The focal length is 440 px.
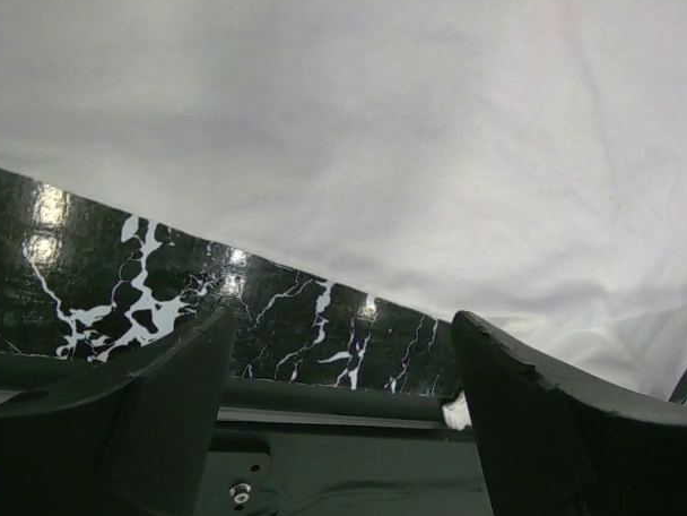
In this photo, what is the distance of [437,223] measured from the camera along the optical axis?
10.73 inches

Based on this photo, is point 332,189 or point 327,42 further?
point 332,189

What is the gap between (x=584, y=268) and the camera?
332 mm

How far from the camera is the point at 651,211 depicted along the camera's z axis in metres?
0.33

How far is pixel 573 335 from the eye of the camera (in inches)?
14.40

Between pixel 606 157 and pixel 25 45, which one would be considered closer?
pixel 25 45

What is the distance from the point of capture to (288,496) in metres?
0.34

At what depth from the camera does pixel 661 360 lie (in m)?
0.43

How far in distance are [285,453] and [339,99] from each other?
9.65 inches

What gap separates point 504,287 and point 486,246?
0.04 m

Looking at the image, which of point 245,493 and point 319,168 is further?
point 245,493

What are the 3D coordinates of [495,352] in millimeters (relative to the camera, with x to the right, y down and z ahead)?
(38, 24, 110)

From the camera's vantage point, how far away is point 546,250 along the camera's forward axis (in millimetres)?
312

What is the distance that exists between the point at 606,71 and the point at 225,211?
0.24 metres

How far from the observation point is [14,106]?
7.13 inches

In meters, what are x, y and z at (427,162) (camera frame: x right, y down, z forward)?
(0.048, -0.055, 0.252)

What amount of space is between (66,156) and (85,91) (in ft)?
0.10

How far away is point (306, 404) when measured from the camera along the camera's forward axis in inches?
12.14

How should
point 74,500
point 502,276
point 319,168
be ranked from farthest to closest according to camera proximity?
point 502,276
point 319,168
point 74,500

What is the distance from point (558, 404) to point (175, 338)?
84 millimetres

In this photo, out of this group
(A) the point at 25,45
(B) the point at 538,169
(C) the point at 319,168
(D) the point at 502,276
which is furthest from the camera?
(D) the point at 502,276

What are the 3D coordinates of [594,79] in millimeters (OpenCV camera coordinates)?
(151, -107, 261)

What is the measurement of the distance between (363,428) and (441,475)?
0.11 meters
